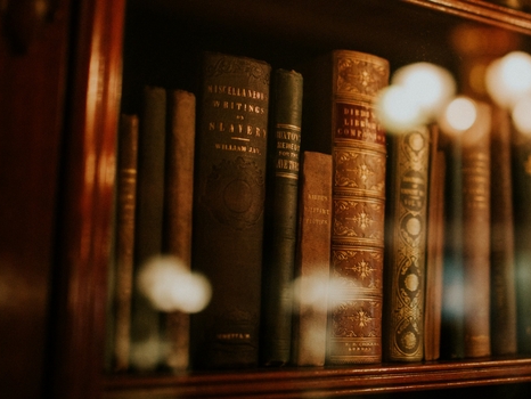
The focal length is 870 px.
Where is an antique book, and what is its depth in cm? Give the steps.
Pixel: (229, 208)
Edge pixels: (225, 365), (234, 57)
Apparent size = sqrt((234 - 225)**2 + (365 - 57)**2) = 308 px
Physical size ~ 20.3 cm
Depth = focal length * physical size / apparent size = 870 * 20.3 / 308 = 57.3 cm
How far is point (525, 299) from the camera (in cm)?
70.3
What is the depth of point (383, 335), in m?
0.626
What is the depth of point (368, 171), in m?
0.632
